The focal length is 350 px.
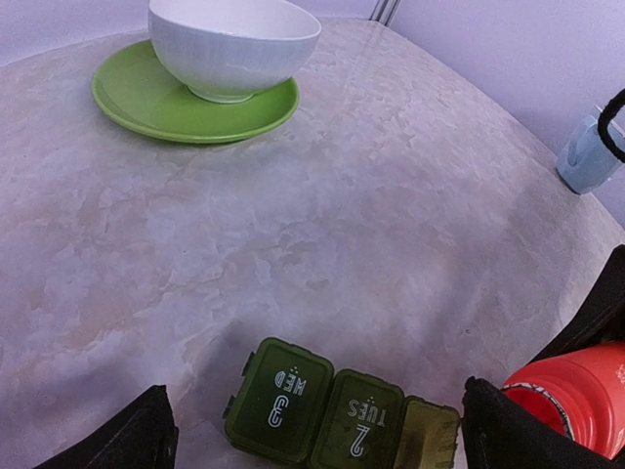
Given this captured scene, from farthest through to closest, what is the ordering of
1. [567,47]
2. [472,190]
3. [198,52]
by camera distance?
[567,47]
[472,190]
[198,52]

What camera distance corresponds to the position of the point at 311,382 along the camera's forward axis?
0.366 feet

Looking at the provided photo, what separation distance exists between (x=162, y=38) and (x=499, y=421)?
0.233 meters

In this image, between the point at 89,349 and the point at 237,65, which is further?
the point at 237,65

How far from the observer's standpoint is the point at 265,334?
0.471 feet

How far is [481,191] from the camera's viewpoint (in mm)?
277

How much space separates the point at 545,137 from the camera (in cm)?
50.8

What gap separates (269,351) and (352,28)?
1.641 feet

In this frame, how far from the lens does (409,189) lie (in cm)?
24.1

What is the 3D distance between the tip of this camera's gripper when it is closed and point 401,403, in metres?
0.040

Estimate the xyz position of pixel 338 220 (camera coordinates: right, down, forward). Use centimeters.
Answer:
(1.4, -0.9, 19.9)

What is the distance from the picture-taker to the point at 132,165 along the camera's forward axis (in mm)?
175

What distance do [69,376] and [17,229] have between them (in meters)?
0.082

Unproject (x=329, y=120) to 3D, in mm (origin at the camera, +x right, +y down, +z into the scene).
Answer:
(13, -90, 263)

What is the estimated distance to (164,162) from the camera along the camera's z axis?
184 mm

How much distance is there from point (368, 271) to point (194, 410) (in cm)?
11.2

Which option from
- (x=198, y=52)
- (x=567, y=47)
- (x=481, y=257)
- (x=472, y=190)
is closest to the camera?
(x=198, y=52)

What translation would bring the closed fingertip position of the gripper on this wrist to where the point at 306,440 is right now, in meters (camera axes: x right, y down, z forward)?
(-0.004, 0.016, 0.004)

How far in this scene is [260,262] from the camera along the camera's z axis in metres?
0.165

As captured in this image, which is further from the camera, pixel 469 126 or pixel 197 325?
pixel 469 126

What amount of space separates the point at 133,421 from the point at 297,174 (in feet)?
0.551

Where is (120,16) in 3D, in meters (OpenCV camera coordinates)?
(-0.211, -0.239, 0.282)

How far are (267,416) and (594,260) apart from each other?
375mm

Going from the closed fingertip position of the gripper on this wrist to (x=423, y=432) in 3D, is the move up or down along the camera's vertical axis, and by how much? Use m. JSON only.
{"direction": "down", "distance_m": 0.024}

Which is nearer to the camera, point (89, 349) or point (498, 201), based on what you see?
point (89, 349)

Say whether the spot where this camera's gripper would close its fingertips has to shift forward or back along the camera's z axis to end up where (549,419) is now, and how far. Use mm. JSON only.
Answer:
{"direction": "back", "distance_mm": 21}

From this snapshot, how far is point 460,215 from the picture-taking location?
0.798 feet
